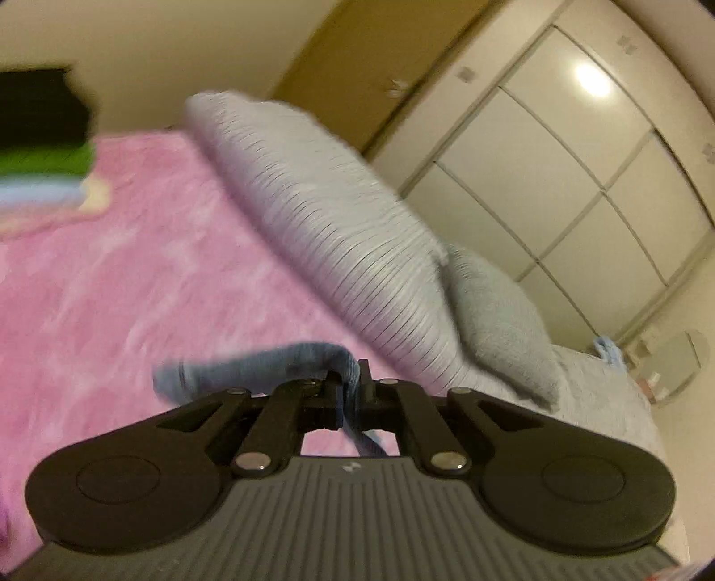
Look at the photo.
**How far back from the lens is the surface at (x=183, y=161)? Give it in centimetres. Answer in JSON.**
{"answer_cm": 63.0}

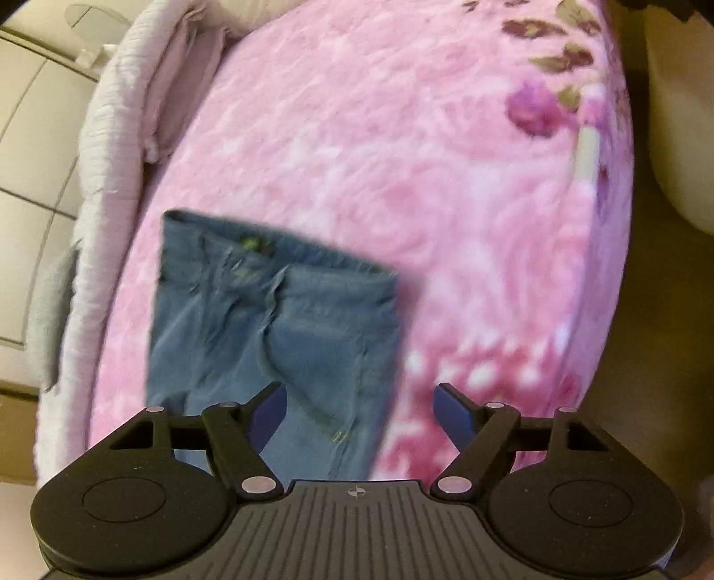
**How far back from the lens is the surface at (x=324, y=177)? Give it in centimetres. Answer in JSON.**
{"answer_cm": 31.9}

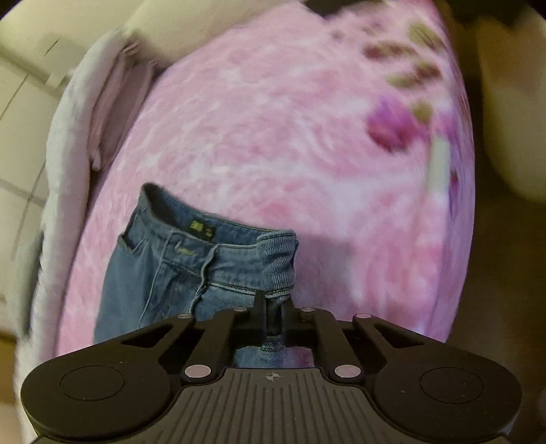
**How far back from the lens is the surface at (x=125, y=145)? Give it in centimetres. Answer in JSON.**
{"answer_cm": 62.1}

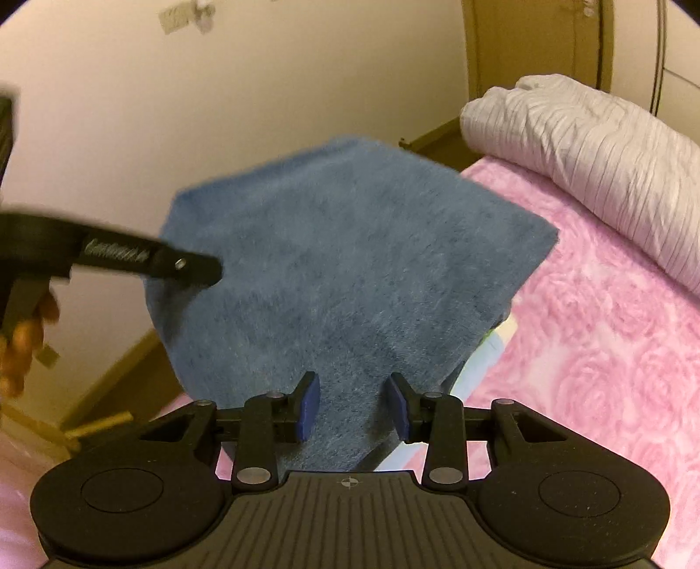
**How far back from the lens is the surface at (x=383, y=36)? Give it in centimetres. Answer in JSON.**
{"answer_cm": 107.6}

